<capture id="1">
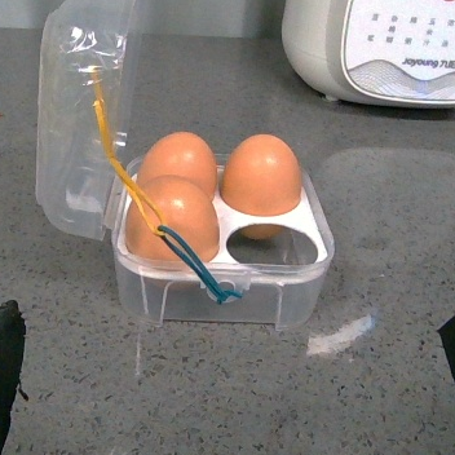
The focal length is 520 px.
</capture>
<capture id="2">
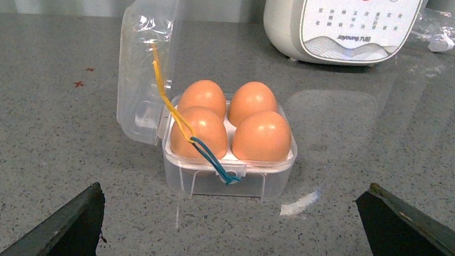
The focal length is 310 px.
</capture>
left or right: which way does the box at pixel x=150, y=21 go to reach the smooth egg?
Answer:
right
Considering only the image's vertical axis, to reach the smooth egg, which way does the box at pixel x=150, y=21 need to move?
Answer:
down
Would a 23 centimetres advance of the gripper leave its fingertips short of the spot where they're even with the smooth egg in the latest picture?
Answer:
No
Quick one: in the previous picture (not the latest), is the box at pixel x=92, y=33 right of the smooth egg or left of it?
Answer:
left
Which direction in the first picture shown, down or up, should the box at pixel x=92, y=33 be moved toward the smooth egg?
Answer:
down
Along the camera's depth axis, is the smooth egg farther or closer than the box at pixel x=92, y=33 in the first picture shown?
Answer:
farther
